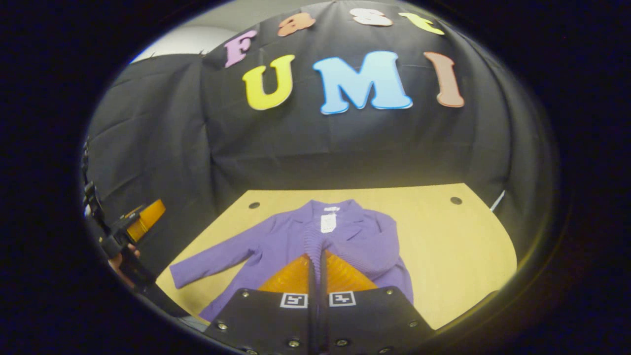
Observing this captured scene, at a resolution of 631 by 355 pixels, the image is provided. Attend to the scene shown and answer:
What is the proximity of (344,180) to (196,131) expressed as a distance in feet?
3.175

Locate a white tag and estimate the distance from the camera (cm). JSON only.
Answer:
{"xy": [328, 222], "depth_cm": 47.3}

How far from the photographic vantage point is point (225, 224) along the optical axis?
0.526 meters

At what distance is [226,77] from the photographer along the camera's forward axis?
599 mm

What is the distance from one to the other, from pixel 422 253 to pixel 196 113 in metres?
1.333

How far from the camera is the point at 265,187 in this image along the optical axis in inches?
32.86

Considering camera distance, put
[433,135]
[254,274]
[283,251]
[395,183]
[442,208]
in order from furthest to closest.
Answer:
1. [395,183]
2. [433,135]
3. [442,208]
4. [283,251]
5. [254,274]

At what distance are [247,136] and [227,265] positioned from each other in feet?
2.204

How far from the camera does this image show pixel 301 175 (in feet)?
2.417

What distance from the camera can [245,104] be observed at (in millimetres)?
655

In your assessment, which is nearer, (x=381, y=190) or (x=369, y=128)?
(x=369, y=128)

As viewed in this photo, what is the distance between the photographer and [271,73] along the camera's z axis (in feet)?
1.827

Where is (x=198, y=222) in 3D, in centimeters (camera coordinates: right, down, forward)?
(-85.7, 33.8, 88.3)

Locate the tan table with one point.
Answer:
(453, 246)

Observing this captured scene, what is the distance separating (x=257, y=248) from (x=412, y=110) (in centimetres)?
73.3

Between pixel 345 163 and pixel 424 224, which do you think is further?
pixel 345 163

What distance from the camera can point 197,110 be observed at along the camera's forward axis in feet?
2.332

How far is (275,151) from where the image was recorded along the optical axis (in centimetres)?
72.4

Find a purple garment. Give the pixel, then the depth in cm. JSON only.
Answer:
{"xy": [360, 236], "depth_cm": 39.4}

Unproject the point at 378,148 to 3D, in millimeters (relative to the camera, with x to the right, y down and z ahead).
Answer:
(242, -149, 574)
